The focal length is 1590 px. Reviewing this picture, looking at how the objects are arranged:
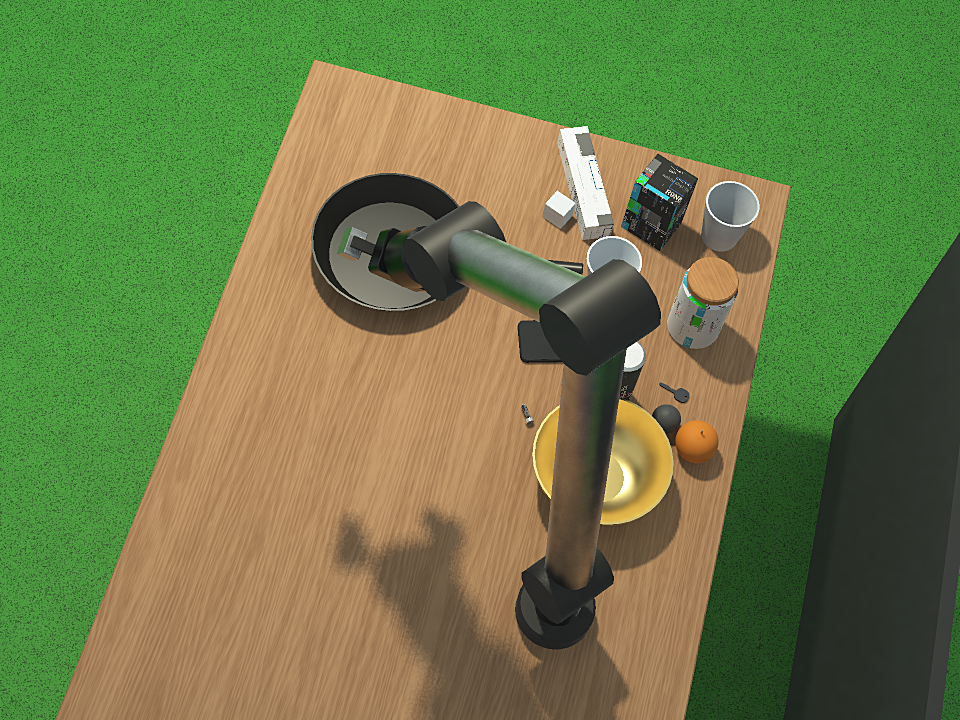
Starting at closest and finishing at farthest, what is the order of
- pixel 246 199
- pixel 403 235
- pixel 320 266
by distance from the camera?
pixel 403 235 → pixel 320 266 → pixel 246 199

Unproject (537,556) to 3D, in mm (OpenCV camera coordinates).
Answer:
(80, 272, 2202)

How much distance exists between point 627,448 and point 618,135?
1308mm

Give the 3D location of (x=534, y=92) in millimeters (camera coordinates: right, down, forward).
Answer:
(119, -583, 3462)

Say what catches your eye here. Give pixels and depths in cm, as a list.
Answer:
- box [659, 201]: 235.2 cm
- cup [728, 214]: 246.5 cm

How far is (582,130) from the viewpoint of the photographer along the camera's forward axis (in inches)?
98.19

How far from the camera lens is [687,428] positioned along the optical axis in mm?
2257

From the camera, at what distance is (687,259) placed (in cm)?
244.7

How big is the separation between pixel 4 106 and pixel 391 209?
1271 mm

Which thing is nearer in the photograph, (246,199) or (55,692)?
(55,692)

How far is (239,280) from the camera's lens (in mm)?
2360

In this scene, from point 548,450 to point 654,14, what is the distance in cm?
164.9

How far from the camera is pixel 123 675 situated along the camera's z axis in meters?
2.075

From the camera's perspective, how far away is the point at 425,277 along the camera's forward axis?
1792 millimetres

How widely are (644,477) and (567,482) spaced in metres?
0.494

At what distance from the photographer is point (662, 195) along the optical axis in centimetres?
234.4

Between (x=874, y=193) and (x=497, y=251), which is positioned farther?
(x=874, y=193)

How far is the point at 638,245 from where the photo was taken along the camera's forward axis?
8.040 feet
